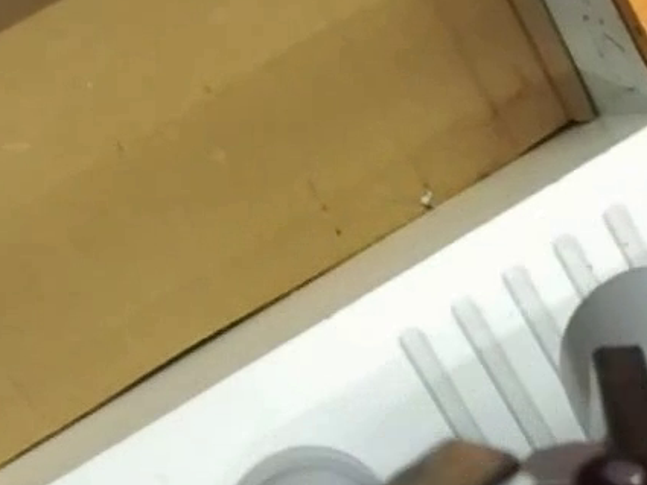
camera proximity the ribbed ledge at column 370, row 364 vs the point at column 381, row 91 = ribbed ledge at column 370, row 364
